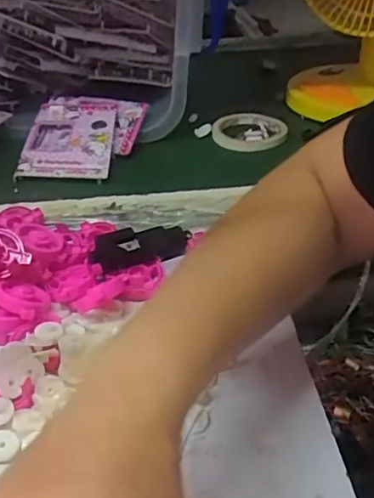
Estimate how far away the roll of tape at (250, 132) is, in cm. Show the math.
Edge pixels: (211, 130), (288, 130)
Real span ≈ 10.7 cm
Span in the image = 288 - 211 = 77 px
Focal length ≈ 560 px
Distance = focal length × real span / span in the image = 560 × 10.7 / 77 = 77.8 cm
